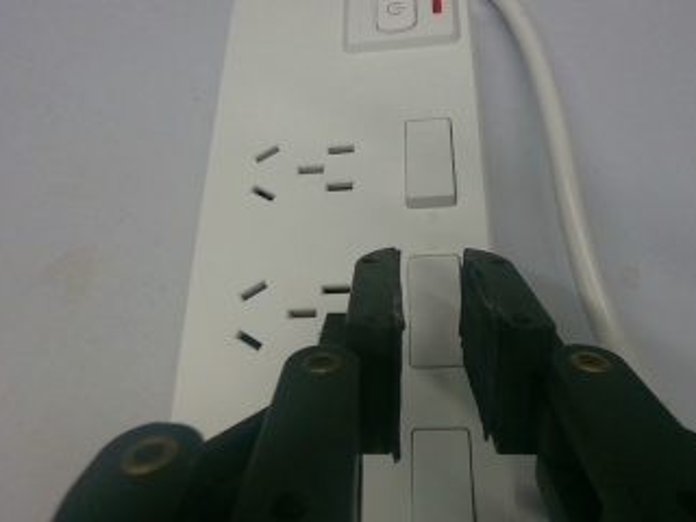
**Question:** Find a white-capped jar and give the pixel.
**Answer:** no white-capped jar in view

**Question:** Which one is farther, camera-wise: the spot at x=627, y=229 or the rocker switch near x=433, y=312?
**Answer:** the spot at x=627, y=229

**Question:** What's the depth to the spot at x=27, y=279?
**Answer:** 17.9 cm

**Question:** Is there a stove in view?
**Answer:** no

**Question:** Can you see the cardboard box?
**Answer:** no

